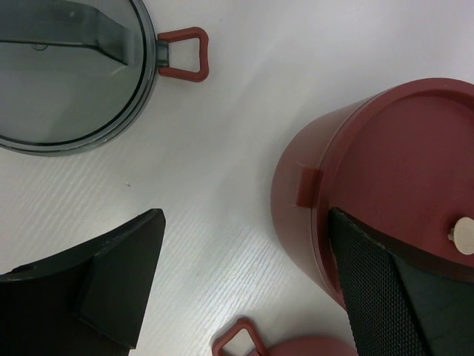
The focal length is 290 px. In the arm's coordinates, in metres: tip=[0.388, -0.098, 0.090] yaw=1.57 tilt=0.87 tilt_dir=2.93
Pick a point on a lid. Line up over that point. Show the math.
Lid: pixel (397, 166)
Going straight down, the gripper lands at: (219, 200)
Offset right in the picture ≈ 0.081 m
Offset up in the picture ≈ 0.025 m
Picture right, in the arm's axes = (cos(yaw), sin(yaw)) = (cos(1.57), sin(1.57)) = (0.001, 1.000)
Picture up, in the arm's axes = (-sin(yaw), cos(yaw)) = (-1.000, 0.001)
Move = offset right * picture right + offset up * picture up = 0.081 * (0.001, 1.000) + 0.025 * (-1.000, 0.001) = (-0.025, 0.081) m
Goal = tip + move = (0.388, -0.098) + (-0.025, 0.081) = (0.363, -0.017) m
Length of the move = sqrt((-0.025)^2 + 0.081^2) = 0.085 m
Lined up already (within 0.02 m)? 0.085 >= 0.02, so no
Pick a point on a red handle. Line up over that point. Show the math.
Red handle: pixel (193, 33)
Going straight down, the gripper lands at: (219, 200)
Offset right in the picture ≈ -0.020 m
Offset up in the picture ≈ 0.123 m
Picture right, in the arm's axes = (cos(yaw), sin(yaw)) = (cos(1.57), sin(1.57)) = (0.001, 1.000)
Picture up, in the arm's axes = (-sin(yaw), cos(yaw)) = (-1.000, 0.001)
Move = offset right * picture right + offset up * picture up = -0.020 * (0.001, 1.000) + 0.123 * (-1.000, 0.001) = (-0.123, -0.020) m
Goal = tip + move = (0.388, -0.098) + (-0.123, -0.020) = (0.265, -0.118) m
Length of the move = sqrt((-0.123)^2 + (-0.020)^2) = 0.125 m
Lined up already (within 0.02 m)? 0.125 >= 0.02, so no
